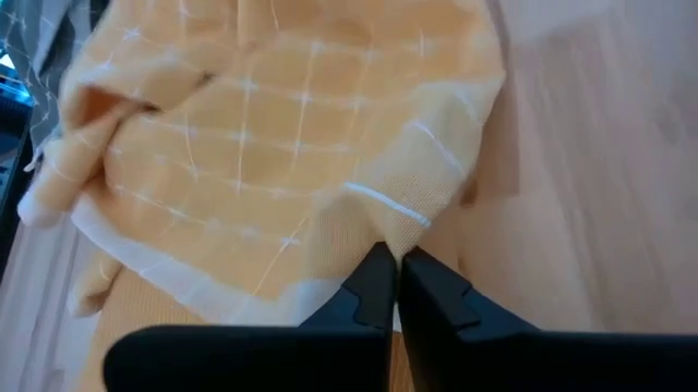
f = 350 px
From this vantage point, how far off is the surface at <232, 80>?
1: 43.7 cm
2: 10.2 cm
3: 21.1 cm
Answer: 3
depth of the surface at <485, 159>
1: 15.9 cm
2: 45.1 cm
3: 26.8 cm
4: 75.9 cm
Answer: 1
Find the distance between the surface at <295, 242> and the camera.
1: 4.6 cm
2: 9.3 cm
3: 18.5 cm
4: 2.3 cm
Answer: 3
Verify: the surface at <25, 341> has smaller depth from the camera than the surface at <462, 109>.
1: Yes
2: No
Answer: 2
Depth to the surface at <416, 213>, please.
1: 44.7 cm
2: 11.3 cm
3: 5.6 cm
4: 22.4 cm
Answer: 2
